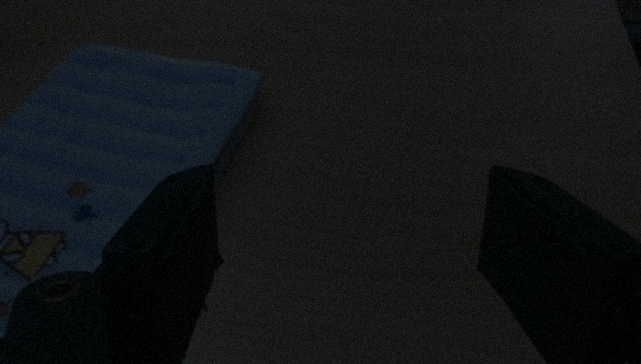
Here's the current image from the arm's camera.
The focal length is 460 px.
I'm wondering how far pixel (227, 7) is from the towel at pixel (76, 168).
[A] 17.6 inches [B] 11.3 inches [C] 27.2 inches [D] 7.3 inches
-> D
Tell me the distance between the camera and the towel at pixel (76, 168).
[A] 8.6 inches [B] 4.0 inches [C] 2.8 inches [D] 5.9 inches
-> A
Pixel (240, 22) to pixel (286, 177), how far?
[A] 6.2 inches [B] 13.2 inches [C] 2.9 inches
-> A
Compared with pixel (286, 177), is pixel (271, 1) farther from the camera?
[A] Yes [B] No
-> A
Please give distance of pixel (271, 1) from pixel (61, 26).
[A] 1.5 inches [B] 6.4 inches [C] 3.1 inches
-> B
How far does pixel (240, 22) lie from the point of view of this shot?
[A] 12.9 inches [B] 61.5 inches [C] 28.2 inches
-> A
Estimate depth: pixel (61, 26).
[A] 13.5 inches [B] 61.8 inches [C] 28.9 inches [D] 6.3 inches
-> A
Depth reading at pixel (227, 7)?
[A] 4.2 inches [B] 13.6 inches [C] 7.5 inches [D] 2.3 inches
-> B
